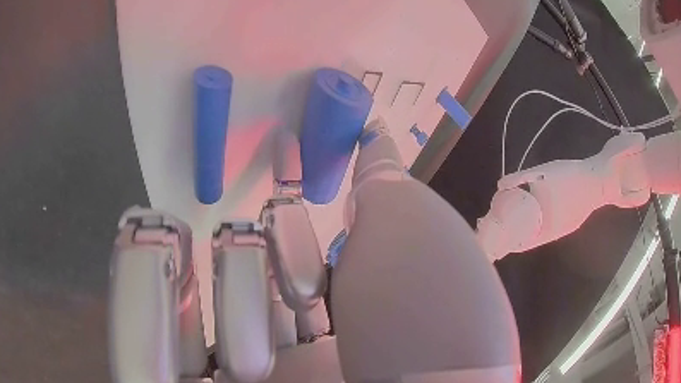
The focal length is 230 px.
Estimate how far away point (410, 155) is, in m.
0.334
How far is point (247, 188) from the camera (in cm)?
13.5
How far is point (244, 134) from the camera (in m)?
0.108
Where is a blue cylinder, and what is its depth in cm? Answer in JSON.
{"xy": [213, 85], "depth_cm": 6.8}
